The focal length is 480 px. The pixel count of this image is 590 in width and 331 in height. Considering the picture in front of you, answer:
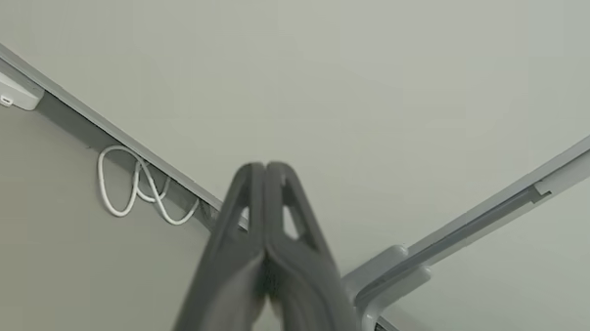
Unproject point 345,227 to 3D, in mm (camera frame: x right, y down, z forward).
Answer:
(95, 114, 897)

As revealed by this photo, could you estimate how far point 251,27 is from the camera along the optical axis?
0.675 metres

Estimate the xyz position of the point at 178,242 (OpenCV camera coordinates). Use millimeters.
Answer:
(-201, 134, 833)

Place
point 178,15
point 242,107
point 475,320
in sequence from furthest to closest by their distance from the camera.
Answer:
point 475,320, point 242,107, point 178,15

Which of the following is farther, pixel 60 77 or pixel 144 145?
pixel 144 145

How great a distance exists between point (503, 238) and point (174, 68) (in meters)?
0.668

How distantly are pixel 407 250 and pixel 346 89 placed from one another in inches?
14.50

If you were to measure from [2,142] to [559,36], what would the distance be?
82.1 cm

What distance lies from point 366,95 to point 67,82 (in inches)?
18.28

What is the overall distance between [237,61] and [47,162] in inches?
13.15

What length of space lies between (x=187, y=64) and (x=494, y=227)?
2.035ft

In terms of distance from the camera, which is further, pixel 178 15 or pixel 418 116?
pixel 418 116

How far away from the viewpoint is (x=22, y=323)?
0.560 metres

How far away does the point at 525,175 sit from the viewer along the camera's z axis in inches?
32.54

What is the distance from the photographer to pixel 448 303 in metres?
1.023

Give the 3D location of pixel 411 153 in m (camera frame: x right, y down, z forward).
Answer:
(0.194, -0.020, 0.800)

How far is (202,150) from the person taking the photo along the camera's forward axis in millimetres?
799

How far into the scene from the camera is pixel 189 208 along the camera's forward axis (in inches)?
35.85

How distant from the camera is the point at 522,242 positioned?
0.916 m

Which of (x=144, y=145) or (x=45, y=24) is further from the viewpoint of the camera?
(x=144, y=145)

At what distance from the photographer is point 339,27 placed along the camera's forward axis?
0.675m

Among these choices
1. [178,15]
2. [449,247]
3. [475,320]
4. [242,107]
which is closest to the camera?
[178,15]

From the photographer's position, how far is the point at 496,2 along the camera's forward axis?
65.3cm
